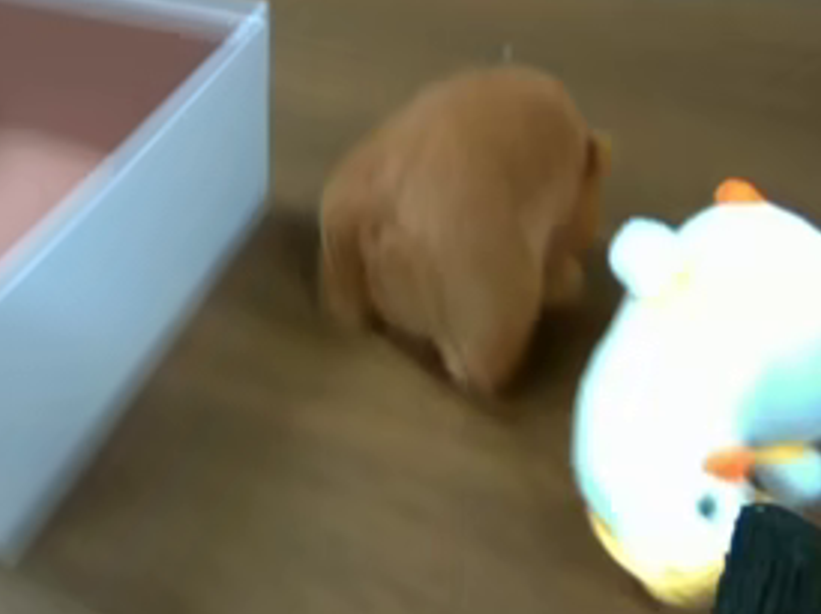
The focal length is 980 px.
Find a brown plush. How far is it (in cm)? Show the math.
Location: (465, 190)
Edge pixels: (401, 334), (542, 73)
Size in the image = sqrt((542 - 401)^2 + (334 - 73)^2) = 297 px
True size ≈ 10.3 cm
Depth = focal length * true size / size in the image = 980 * 10.3 / 297 = 34.0 cm
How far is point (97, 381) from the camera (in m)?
0.312
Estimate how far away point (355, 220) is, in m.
0.328
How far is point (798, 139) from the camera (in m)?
0.468
